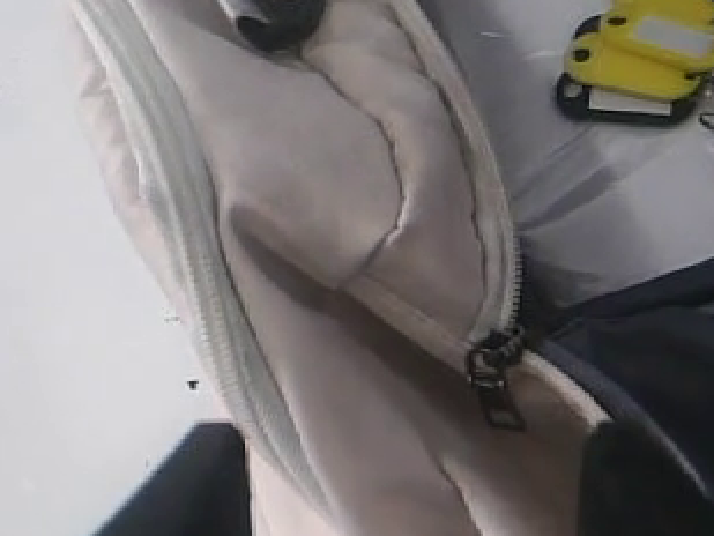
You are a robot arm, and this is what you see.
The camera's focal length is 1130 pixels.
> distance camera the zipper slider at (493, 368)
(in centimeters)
Maybe 28.2 centimeters.
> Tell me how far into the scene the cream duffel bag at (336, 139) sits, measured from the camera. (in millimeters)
It's 269 millimeters away.
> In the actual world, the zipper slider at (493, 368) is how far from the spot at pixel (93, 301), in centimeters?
Best guess: 25.5 centimeters.
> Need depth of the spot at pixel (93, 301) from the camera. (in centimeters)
The depth is 49.2 centimeters.
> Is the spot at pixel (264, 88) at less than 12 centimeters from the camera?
no
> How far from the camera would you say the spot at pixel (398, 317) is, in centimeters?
Roughly 28.0 centimeters.
